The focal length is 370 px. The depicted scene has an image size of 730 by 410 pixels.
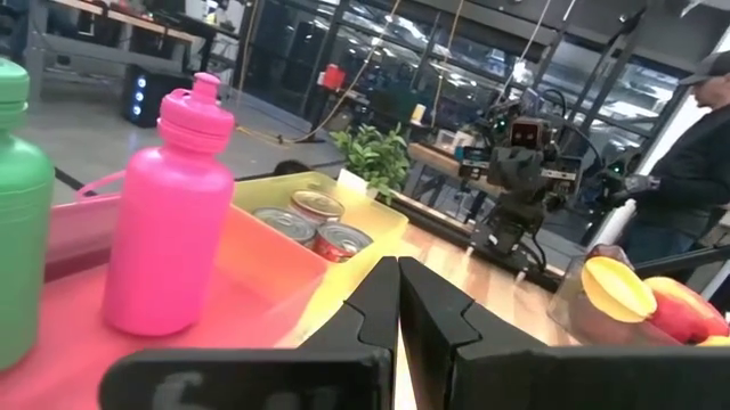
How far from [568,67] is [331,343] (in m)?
5.193

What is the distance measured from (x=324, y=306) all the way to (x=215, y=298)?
0.117 metres

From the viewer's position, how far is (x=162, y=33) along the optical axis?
3534 millimetres

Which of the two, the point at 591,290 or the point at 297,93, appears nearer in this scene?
the point at 591,290

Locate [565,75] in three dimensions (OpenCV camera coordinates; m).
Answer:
(2.362, -1.590, 4.374)

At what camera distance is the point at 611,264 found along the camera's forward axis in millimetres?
544

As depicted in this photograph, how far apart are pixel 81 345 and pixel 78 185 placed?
243.3cm

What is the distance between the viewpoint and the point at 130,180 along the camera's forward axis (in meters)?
0.245

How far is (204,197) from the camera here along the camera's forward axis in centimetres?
26.0

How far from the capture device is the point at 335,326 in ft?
0.214

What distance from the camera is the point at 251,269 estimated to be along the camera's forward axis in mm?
394

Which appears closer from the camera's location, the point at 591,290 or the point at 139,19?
the point at 591,290

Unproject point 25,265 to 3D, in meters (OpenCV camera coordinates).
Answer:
(-0.192, 0.032, 0.206)

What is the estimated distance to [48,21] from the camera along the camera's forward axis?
9.227 feet

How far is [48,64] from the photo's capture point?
324.5cm

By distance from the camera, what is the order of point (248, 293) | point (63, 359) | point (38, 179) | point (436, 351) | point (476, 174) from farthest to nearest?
point (476, 174)
point (248, 293)
point (63, 359)
point (38, 179)
point (436, 351)

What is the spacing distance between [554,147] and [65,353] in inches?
25.64
